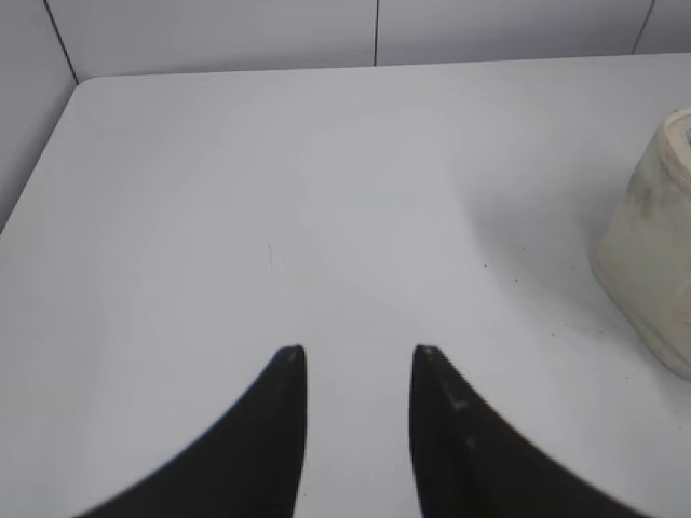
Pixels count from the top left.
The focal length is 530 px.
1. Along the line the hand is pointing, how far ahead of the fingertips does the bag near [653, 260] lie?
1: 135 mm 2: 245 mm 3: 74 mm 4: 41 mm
2
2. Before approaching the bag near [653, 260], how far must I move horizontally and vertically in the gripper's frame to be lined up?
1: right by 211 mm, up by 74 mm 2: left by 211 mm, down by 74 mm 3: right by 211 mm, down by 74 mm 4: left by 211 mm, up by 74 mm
3
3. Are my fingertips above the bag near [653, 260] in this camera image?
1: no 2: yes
1
